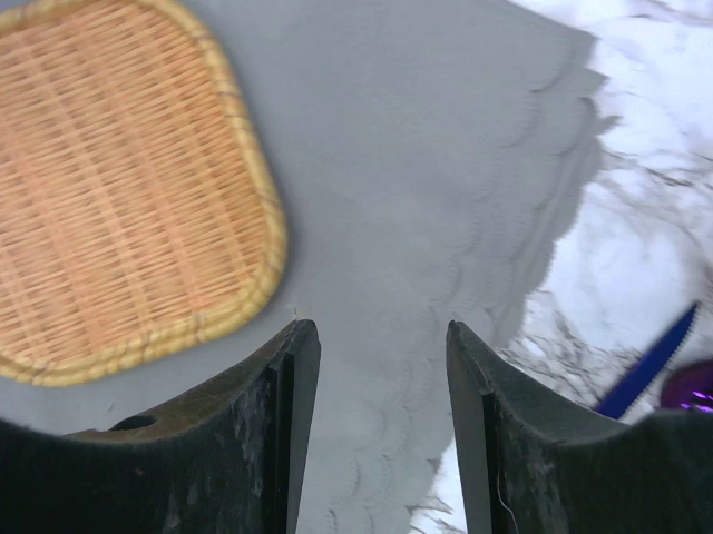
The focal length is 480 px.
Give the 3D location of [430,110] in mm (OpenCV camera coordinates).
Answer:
(44, -92, 283)

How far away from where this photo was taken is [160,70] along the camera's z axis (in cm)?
27.5

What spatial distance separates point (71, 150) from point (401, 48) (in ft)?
0.648

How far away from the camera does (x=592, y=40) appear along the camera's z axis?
0.922 feet

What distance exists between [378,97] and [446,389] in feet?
0.603

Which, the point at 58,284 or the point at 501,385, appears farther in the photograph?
the point at 58,284

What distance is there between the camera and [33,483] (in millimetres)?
41

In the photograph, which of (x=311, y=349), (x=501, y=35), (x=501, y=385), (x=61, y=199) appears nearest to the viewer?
(x=501, y=385)

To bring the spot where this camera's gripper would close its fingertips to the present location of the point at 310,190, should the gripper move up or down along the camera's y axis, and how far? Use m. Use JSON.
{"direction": "up", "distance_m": 0.065}

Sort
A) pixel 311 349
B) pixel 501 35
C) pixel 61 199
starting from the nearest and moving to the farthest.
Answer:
1. pixel 311 349
2. pixel 501 35
3. pixel 61 199

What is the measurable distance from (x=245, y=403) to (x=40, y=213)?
0.269m

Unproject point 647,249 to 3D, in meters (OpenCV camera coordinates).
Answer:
(0.189, -0.011, 0.297)

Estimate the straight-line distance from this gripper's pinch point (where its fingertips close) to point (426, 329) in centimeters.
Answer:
15.6

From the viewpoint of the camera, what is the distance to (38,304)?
29.7cm

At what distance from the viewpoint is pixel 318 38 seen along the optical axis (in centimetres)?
28.1

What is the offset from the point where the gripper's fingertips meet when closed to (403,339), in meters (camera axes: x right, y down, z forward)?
(0.022, 0.026, 0.152)

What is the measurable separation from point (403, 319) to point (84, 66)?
0.756ft

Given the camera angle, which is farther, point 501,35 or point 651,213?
point 651,213

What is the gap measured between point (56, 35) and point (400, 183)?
20.2cm

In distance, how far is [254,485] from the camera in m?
0.086

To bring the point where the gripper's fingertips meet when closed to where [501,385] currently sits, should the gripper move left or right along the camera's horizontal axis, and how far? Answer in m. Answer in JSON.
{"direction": "right", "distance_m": 0.020}

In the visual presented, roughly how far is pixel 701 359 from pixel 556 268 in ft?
0.373

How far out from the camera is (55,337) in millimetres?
297

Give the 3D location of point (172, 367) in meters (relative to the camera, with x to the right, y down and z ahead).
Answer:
(-0.111, 0.061, 0.304)

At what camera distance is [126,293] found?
295 mm

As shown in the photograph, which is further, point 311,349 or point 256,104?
point 256,104

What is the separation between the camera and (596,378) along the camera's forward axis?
0.309 metres
